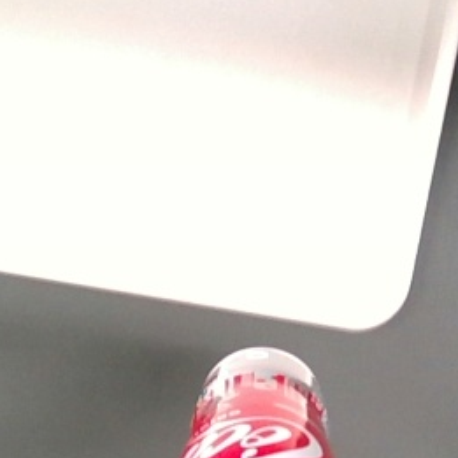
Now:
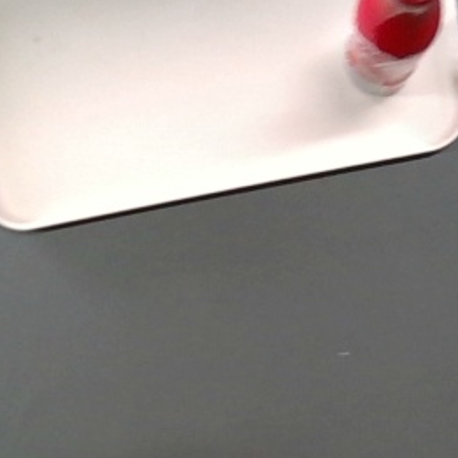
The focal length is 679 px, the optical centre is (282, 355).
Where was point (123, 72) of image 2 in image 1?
[39, 114]
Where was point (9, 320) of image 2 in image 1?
out of view
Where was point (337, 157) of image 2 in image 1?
[247, 294]
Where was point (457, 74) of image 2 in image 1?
[406, 255]
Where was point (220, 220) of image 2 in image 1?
[95, 313]
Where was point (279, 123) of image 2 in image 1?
[196, 235]
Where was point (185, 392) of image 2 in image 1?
out of view
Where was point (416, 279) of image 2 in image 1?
hidden
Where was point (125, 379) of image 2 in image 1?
out of view
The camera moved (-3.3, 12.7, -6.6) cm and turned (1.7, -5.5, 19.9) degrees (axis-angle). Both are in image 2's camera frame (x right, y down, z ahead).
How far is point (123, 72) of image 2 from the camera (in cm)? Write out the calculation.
Same point in image 1: (39, 114)
Lens distortion: small
With the camera's turn undone = (39, 114) rotated by (-1.7, 5.5, -19.9) degrees = (50, 225)
Parallax in y = 225 − 72 = 153 px
Pixels from centre = 225 − 355 = -130 px
Depth = (focal length × move down − pixels from centre × move ahead) ÷ parallax = (679 × 12.7 − (-130) × (-6.6)) ÷ 153 = (8623.3 − 858) ÷ 153 = 7765.3 ÷ 153 = 50.8 cm
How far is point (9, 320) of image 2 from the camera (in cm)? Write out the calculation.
Same point in image 1: out of view, so can't triangulate
Depth ≈ 54.3 cm
